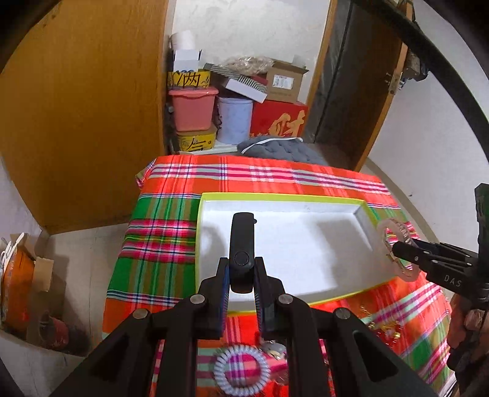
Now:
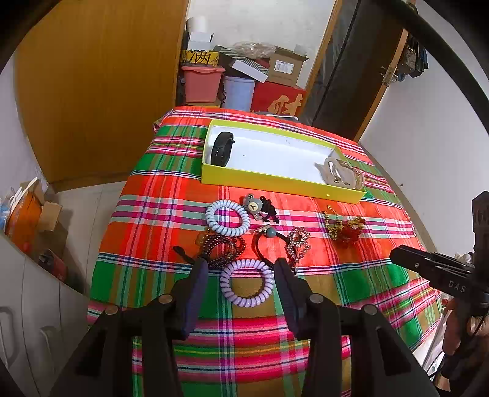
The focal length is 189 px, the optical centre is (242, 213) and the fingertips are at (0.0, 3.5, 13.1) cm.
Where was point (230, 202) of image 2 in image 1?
[244, 347]
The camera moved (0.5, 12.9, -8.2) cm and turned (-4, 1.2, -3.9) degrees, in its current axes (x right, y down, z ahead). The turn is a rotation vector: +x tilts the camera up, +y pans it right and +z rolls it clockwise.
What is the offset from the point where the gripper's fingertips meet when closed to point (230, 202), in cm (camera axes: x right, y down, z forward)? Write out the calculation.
In image 1: (244, 347)
Lens distortion: too large to triangulate
Depth ≈ 23.4 cm
Right of the camera = (x − centre x) × depth / focal length = (230 − 242) × 23.4 / 189 = -1.5 cm
Down from the camera = (y − centre y) × depth / focal length = (202 − 213) × 23.4 / 189 = -1.4 cm
From the fingertips = (right, down, depth) − fingertips = (-1.5, -1.4, 23.4) − (0.0, 3.5, 13.1) = (-1.5, -4.9, 10.3) cm
Between the fingers? no
